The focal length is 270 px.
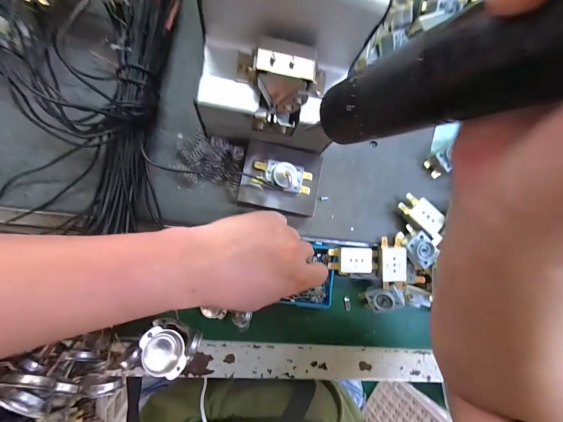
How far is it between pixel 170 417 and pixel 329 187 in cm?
32.3

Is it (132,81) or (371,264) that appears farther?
(371,264)

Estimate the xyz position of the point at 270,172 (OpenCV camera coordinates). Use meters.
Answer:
(-0.011, -0.038, 0.261)

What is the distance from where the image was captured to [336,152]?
0.306 meters

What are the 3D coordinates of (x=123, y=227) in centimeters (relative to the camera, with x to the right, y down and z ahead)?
(-14.0, 1.5, 23.5)

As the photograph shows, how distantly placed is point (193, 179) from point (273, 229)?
0.113m

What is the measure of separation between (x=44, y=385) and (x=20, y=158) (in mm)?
216

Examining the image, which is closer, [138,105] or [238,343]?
[138,105]

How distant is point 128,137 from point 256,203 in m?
0.132

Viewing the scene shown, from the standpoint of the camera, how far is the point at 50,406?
1.567ft

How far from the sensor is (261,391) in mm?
311

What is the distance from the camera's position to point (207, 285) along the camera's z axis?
181 millimetres

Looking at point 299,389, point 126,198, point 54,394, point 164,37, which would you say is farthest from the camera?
point 299,389

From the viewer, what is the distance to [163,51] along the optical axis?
10.95 inches

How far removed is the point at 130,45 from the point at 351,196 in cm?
27.3

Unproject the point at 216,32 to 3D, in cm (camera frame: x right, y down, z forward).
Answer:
(-5.3, -14.5, 21.6)

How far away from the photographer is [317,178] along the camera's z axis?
0.920 ft

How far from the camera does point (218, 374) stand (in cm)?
29.9

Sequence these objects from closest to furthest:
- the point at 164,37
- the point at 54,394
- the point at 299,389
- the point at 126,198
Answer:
the point at 54,394
the point at 126,198
the point at 164,37
the point at 299,389

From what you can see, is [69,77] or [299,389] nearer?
[69,77]

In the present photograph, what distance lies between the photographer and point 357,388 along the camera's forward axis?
17.20 inches

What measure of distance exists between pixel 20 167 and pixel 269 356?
325mm

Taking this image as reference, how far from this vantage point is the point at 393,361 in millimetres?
333
